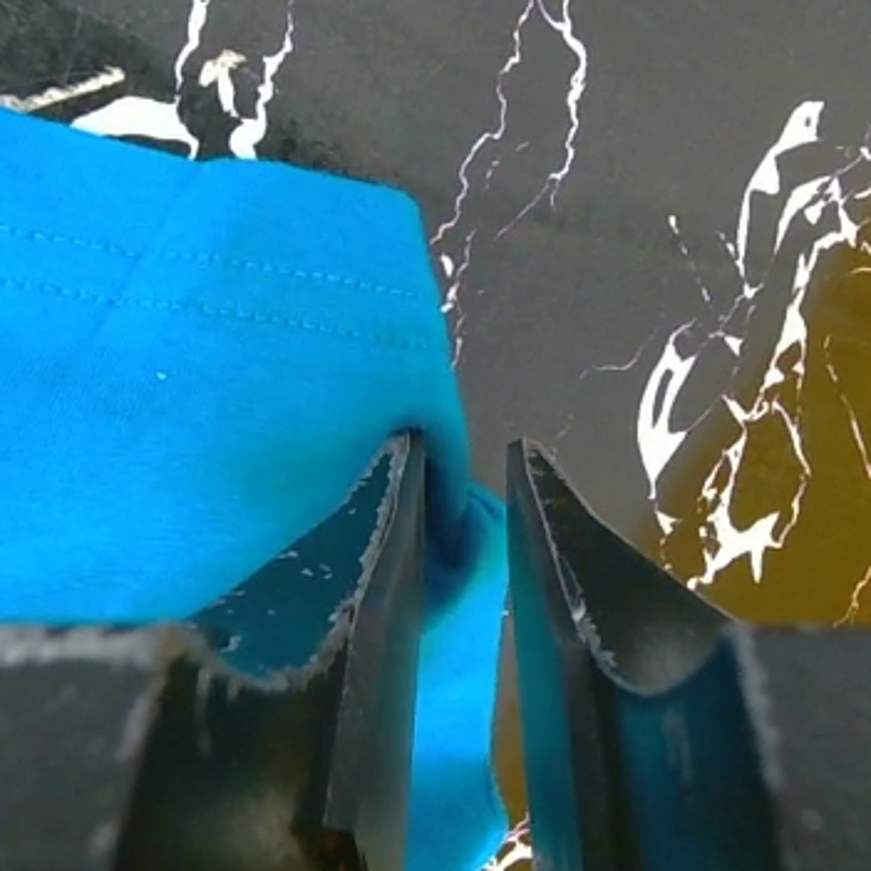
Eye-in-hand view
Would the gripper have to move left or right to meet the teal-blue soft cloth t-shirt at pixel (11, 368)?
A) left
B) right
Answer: A)
